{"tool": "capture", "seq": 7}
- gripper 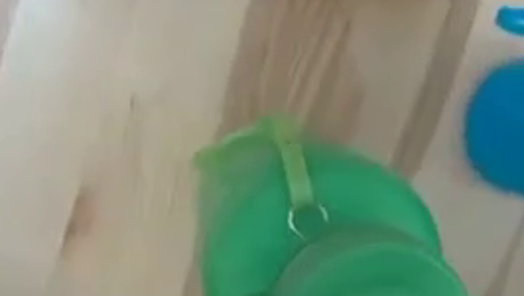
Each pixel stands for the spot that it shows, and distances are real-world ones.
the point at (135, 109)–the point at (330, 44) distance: 9.6 centimeters.
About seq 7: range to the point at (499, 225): 33.7 centimeters.
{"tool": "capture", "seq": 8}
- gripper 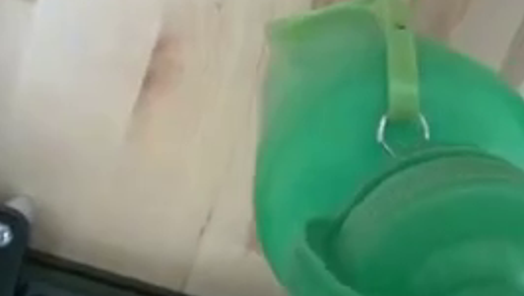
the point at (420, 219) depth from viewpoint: 9.4 centimeters.
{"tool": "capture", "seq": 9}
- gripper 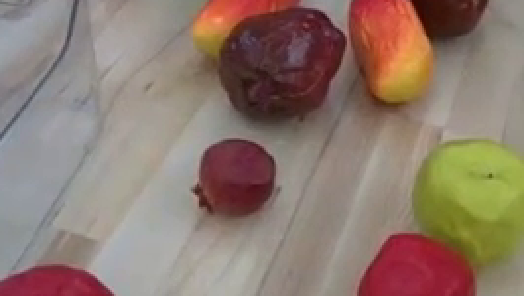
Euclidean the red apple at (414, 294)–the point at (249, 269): 12.0 centimeters.
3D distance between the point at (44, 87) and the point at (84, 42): 5.7 centimeters.
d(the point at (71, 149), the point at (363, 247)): 20.5 centimeters.
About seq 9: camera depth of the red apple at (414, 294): 30.7 centimeters.
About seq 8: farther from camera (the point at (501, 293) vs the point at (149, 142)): The point at (149, 142).
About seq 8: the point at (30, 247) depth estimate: 29.7 centimeters.
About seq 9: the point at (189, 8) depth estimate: 59.7 centimeters.
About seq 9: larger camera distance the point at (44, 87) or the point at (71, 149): The point at (71, 149).
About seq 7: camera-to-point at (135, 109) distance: 31.0 centimeters.
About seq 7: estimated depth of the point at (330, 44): 31.7 centimeters.
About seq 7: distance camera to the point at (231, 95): 31.5 centimeters.
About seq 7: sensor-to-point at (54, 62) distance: 30.5 centimeters.
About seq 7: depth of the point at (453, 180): 33.1 centimeters.
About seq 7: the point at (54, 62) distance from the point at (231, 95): 7.7 centimeters.
